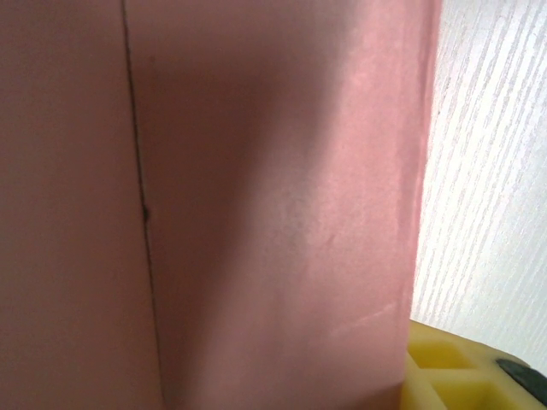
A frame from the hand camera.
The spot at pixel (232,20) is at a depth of 41 millimeters.
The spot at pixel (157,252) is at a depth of 47 millimeters.
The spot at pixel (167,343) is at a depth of 50 millimeters.
